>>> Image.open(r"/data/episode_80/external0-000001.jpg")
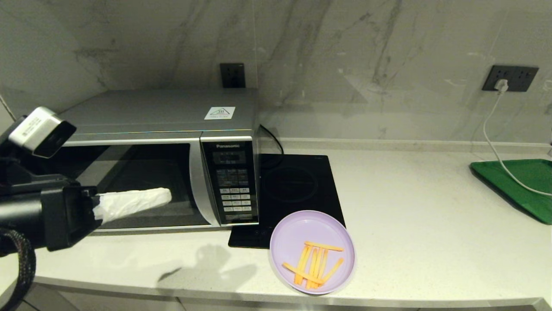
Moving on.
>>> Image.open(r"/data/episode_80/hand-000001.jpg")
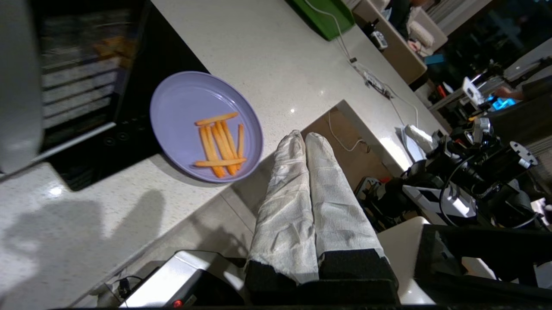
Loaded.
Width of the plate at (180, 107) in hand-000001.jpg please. approx. 7.6in
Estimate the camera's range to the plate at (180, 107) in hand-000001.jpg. approx. 17.3in
